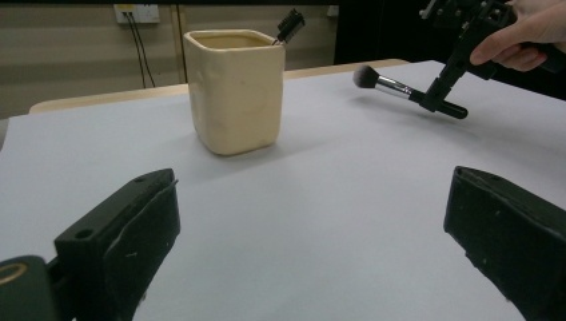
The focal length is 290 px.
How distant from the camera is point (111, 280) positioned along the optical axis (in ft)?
0.20

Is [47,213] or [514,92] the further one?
[514,92]

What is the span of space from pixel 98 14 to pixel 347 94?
1197 mm

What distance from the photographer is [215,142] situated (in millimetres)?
286

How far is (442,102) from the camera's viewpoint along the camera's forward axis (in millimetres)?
387

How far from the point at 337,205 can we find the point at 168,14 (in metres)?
1.39

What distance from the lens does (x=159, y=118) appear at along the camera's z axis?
0.36 metres

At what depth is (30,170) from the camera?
264 millimetres

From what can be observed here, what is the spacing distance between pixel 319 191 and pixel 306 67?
1.75m

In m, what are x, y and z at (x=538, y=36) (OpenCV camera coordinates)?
(0.266, -0.128, 0.298)

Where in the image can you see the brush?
(402, 90)

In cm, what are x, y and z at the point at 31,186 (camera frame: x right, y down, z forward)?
(-21.6, 2.3, 24.6)

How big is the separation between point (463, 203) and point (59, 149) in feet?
1.16

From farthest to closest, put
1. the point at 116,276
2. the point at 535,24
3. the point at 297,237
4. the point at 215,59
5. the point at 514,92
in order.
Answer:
the point at 514,92
the point at 535,24
the point at 215,59
the point at 297,237
the point at 116,276

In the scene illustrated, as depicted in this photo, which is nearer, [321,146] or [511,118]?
[321,146]

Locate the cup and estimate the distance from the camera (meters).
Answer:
(234, 90), 0.258 meters

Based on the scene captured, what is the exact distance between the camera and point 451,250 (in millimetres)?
218

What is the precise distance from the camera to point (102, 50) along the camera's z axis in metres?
1.23

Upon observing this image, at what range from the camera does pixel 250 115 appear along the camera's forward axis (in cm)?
28.1
